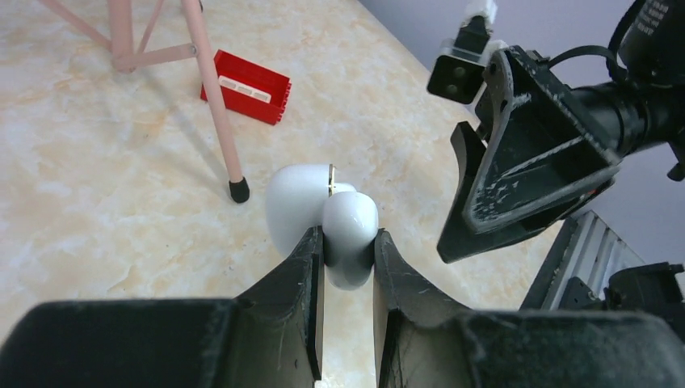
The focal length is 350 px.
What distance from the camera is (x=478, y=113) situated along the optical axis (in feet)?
0.885

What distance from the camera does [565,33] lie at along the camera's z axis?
1.941ft

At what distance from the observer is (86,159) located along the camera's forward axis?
0.334 meters

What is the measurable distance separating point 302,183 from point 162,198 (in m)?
0.263

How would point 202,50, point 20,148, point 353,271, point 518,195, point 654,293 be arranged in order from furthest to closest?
point 654,293
point 20,148
point 202,50
point 518,195
point 353,271

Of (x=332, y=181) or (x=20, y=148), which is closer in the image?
(x=332, y=181)

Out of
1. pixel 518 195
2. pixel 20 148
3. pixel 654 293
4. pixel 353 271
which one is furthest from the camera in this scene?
pixel 654 293

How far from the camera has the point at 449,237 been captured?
217 mm

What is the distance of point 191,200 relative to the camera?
14.07 inches

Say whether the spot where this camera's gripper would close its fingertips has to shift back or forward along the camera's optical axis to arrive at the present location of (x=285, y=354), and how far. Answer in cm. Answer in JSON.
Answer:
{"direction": "back", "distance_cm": 9.0}

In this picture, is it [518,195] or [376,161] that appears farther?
[376,161]

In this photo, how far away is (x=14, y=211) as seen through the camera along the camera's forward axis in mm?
287

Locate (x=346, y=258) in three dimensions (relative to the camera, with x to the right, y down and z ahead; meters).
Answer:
(0.000, 0.024, 0.133)

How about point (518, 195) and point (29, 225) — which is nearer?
point (518, 195)

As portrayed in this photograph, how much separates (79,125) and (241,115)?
0.169 meters

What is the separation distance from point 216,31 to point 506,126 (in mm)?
467

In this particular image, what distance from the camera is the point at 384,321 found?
93mm

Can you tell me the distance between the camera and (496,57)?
221 millimetres

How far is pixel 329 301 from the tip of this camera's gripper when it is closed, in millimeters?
233

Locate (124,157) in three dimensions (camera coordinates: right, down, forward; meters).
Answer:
(-0.227, -0.037, 0.351)

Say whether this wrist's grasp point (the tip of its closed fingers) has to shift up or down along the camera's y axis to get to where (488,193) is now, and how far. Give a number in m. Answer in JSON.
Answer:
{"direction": "up", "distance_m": 0.020}

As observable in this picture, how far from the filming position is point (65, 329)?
0.033 m

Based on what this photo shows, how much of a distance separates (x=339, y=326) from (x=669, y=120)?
0.314 metres

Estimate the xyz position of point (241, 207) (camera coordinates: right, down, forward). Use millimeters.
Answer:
(-115, 14, 377)

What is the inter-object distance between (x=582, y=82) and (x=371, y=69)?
369 millimetres

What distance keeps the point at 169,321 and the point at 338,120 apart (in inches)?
19.78

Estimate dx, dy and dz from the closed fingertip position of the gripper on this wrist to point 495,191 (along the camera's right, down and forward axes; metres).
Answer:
(0.077, -0.021, 0.033)
